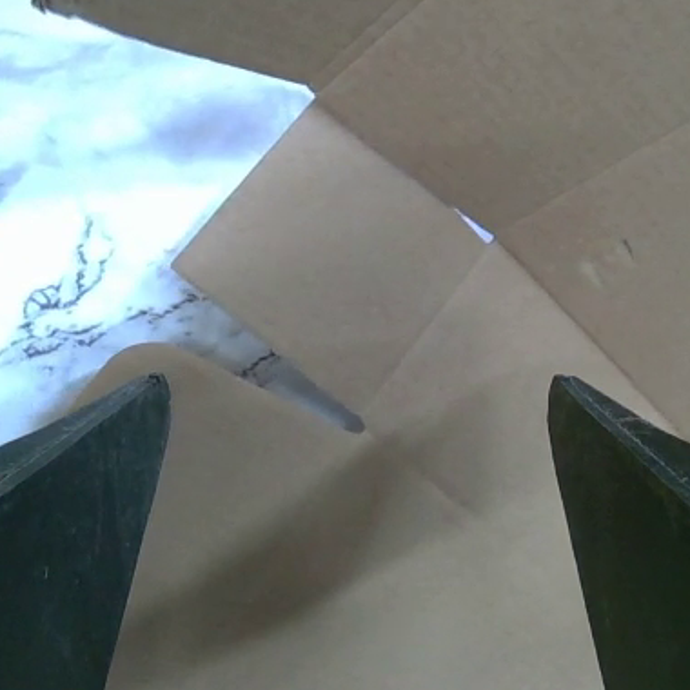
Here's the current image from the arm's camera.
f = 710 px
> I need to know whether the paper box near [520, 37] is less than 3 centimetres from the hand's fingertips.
no
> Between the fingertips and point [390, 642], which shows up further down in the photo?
point [390, 642]
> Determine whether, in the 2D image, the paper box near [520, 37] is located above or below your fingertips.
above
